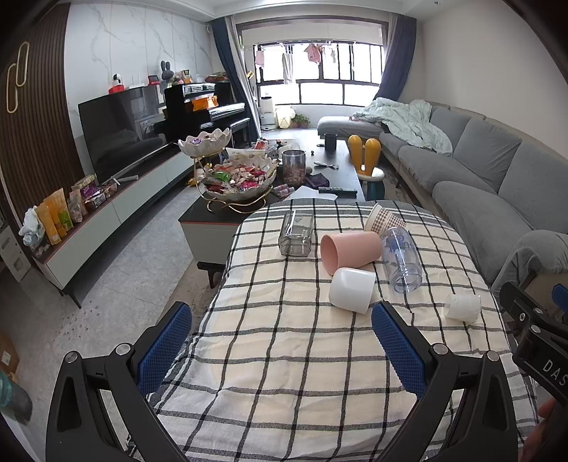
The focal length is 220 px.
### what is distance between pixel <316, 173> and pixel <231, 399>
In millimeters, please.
About 990 mm apart.

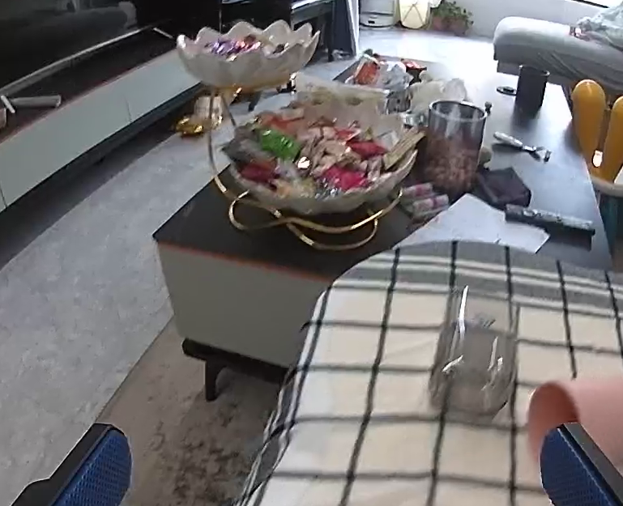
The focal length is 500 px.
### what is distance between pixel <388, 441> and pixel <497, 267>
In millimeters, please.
About 257 mm apart.

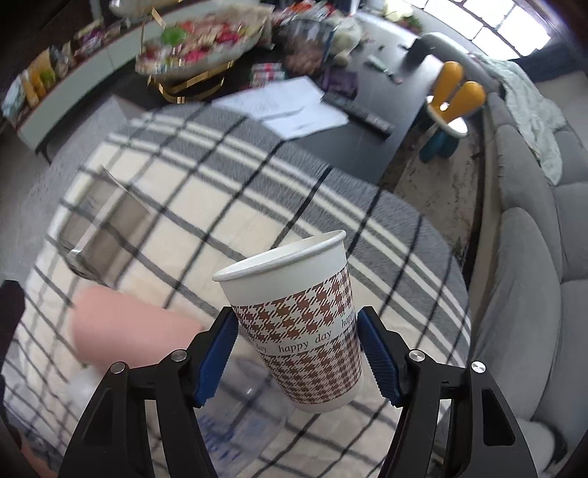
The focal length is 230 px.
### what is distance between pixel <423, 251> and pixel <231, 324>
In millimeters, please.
About 229 mm apart.

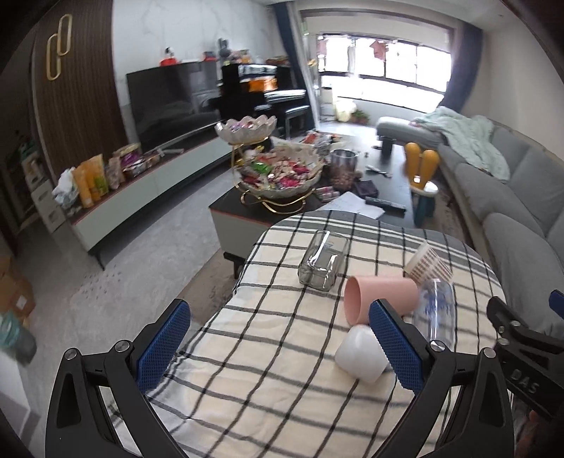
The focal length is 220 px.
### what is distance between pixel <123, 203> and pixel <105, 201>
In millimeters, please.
About 145 mm apart.

